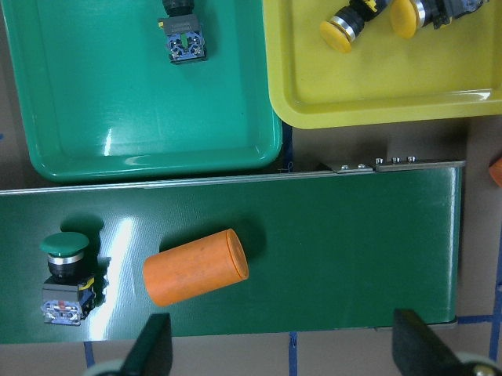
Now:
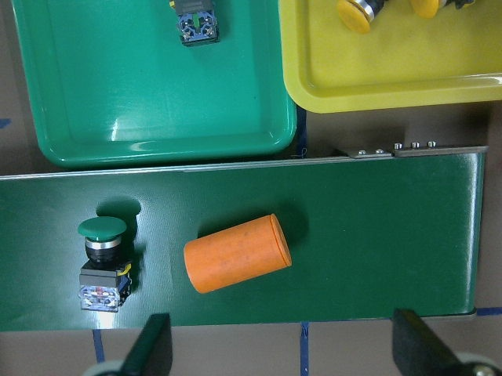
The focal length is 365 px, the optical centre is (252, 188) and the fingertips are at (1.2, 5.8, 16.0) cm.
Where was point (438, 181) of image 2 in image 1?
[415, 195]
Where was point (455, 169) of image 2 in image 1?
[433, 183]
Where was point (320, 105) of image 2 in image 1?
[305, 121]
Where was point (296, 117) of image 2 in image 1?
[281, 132]
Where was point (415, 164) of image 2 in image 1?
[393, 178]
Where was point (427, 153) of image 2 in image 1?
[407, 168]
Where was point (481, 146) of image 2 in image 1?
[458, 161]
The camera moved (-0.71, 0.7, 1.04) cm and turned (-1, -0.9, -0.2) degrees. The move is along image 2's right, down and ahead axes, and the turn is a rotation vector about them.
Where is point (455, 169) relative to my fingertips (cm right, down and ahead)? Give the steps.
In image 1: (433, 183)
Lens distortion: small
Corrected for the turn = (433, 183) rotated by (1, 0.9, 0.2) degrees = (440, 177)
Disparity in x = 440 − 455 = -15 px
Pixels from centre = 440 − 252 = 188 px
Depth = (focal length × move right − pixels from centre × move ahead) ÷ disparity = (365 × (-0.71) − 188 × 1.04) ÷ (-15) = (-259.15 − 195.52) ÷ (-15) = -454.67 ÷ (-15) = 30.3 cm
Right of the camera = (x − centre x) × depth ÷ focal length = (455 − 252) × 30.3 ÷ 365 = 16.9 cm
Down from the camera = (y − centre y) × depth ÷ focal length = (169 − 188) × 30.3 ÷ 365 = -1.6 cm
Offset = (right, down, depth) − fingertips = (16.9, -1.6, 30.3) − (1.2, 5.8, 16.0) = (15.7, -7.4, 14.3) cm
Between the fingers? no
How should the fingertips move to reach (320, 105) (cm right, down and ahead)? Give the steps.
In image 1: (305, 121)
Lens distortion: small
Corrected for the turn = (305, 121) rotated by (1, 0.9, 0.2) degrees = (311, 114)
Disparity in x = 311 − 320 = -9 px, too small to triangulate
Depth ≈ 33.7 cm
Right of the camera = (x − centre x) × depth ÷ focal length = (320 − 252) × 33.7 ÷ 365 = 6.3 cm
Down from the camera = (y − centre y) × depth ÷ focal length = (105 − 188) × 33.7 ÷ 365 = -7.7 cm
Offset = (right, down, depth) − fingertips = (6.3, -7.7, 33.7) − (1.2, 5.8, 16.0) = (5.1, -13.5, 17.7) cm
Between the fingers? no
